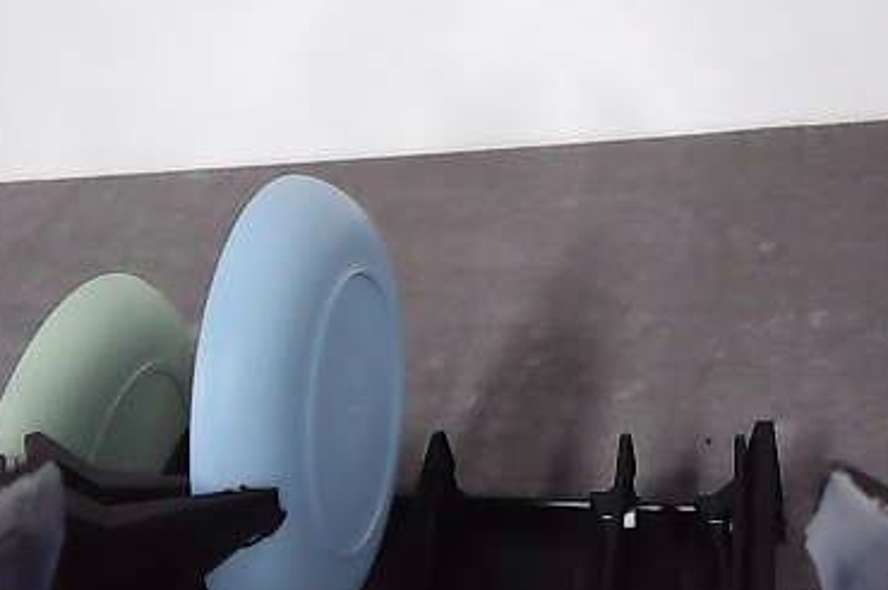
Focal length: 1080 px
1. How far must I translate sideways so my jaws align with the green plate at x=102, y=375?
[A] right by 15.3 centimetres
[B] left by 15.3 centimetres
[B] left by 15.3 centimetres
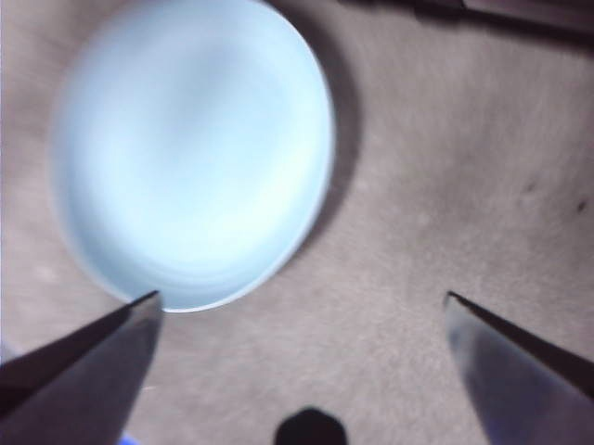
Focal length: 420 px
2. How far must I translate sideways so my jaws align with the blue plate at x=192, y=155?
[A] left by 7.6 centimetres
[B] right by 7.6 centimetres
[A] left by 7.6 centimetres
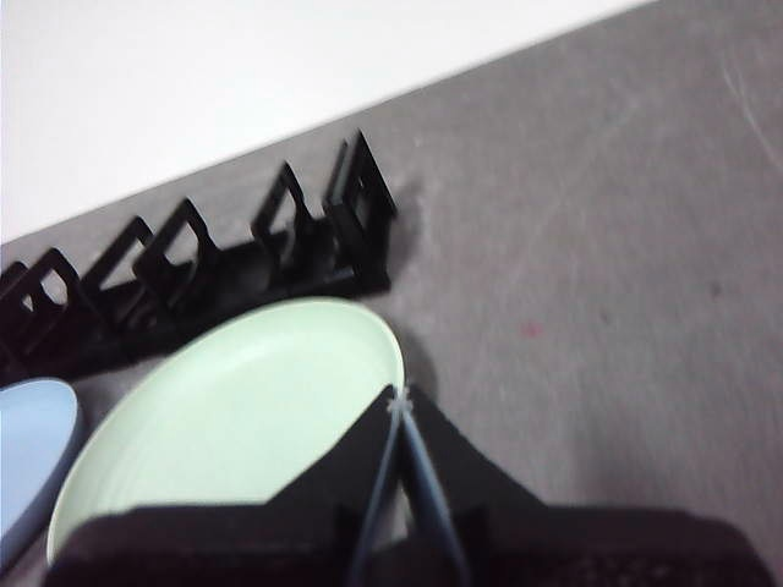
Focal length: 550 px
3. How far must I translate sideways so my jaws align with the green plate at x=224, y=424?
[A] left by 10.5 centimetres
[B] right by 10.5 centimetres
[A] left by 10.5 centimetres
